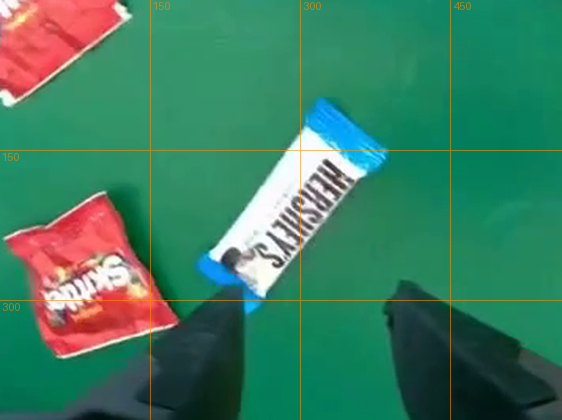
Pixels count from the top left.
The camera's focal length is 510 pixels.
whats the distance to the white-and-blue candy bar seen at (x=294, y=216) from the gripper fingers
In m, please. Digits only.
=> 0.102
